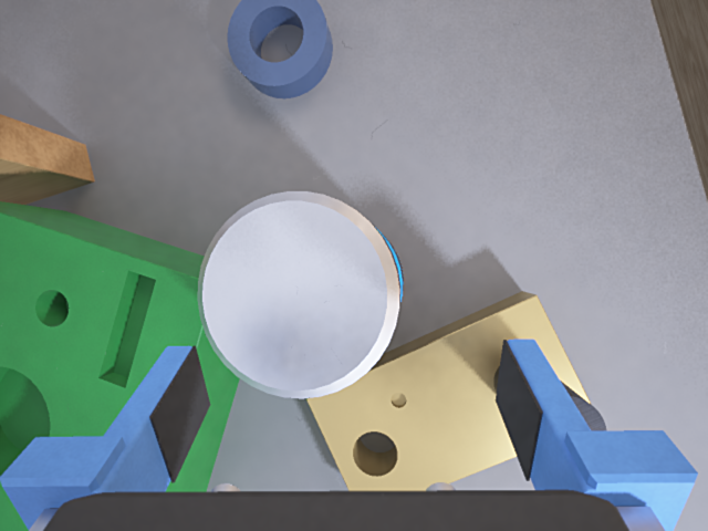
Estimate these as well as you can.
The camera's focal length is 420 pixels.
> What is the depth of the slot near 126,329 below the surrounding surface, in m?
0.01
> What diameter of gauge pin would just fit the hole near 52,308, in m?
0.02
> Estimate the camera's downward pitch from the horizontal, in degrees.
82
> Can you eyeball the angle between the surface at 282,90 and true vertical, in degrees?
1
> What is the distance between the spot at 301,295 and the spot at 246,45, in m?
0.17
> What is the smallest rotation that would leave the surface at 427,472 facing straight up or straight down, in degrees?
0
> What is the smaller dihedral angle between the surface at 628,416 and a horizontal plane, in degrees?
0
